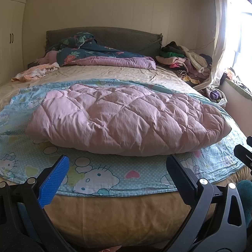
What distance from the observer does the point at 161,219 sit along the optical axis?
0.172 meters

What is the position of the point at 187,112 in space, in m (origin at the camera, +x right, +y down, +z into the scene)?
(0.182, -0.038, 0.320)

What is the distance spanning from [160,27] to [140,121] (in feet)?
8.518

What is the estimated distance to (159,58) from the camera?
6.001 ft

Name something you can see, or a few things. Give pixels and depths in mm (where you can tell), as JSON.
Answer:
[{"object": "curtain", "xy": [220, 48]}, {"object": "light blue cartoon-cat sheet", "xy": [20, 155], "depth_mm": 209}, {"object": "peach-and-white garment", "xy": [36, 72], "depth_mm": 774}, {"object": "tan bed sheet", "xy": [98, 213], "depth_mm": 170}, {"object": "dark floral duvet", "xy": [98, 54], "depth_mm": 1199}]

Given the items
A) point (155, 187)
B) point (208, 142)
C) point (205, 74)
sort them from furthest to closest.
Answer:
point (205, 74) > point (208, 142) > point (155, 187)

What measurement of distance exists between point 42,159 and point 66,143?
0.098m

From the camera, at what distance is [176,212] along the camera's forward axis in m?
0.183

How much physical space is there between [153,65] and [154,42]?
93.4 centimetres

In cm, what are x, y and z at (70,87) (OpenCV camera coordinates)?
(-18.9, -13.3, 36.4)

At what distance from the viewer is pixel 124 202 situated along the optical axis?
0.640ft

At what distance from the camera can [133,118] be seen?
0.239 meters

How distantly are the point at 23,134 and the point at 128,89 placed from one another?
1.181 ft

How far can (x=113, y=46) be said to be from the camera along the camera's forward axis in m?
1.725

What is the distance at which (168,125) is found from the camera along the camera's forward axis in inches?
9.76

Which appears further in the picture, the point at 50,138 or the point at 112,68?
the point at 112,68

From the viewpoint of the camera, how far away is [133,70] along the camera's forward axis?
1.171 metres

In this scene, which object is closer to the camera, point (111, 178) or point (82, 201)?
point (82, 201)
